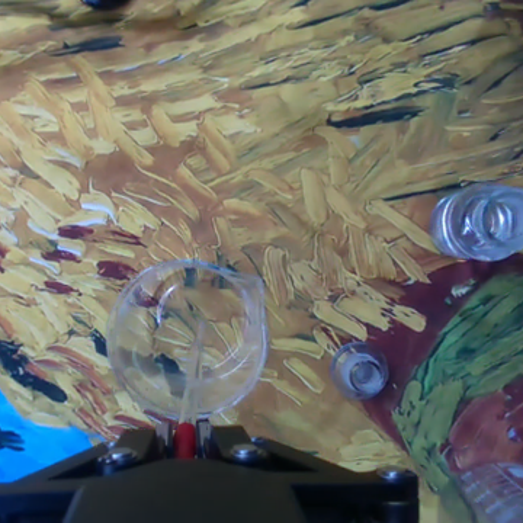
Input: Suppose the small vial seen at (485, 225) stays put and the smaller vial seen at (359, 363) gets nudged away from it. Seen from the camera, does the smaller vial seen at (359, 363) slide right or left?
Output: left
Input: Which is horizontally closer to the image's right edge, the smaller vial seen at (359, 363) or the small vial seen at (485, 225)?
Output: the small vial
